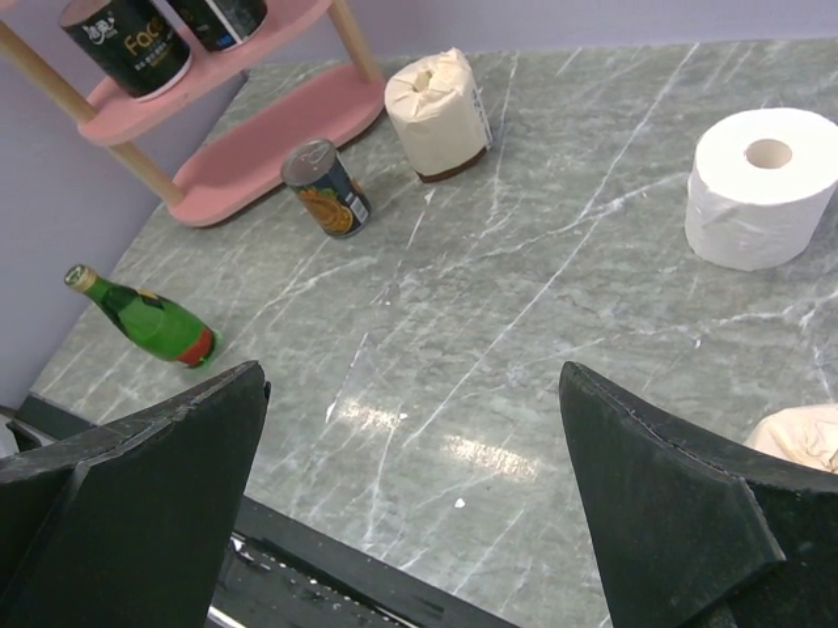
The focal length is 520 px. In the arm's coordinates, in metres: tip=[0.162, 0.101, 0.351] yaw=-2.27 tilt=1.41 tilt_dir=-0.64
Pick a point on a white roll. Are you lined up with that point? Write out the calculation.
White roll: pixel (764, 177)
Where the gripper would land if it went straight down: (562, 529)
Gap right in the image ≈ 0.207 m
Gap up in the image ≈ 0.251 m
Image right, in the arm's axes = (cos(yaw), sin(yaw)) = (cos(-2.27), sin(-2.27)) = (-0.644, -0.765)
Image up, in the arm's axes = (-sin(yaw), cos(yaw)) = (0.765, -0.644)
Move = gap right × image right + gap up × image up = 0.207 × (-0.644, -0.765) + 0.251 × (0.765, -0.644) = (0.059, -0.320) m
Target = tip + move = (0.162, 0.101) + (0.059, -0.320) = (0.221, -0.219) m
Length of the move = √(0.059² + (-0.320)²) = 0.325 m
Lined up (within 0.02 m)? 0.325 ≥ 0.02, so no
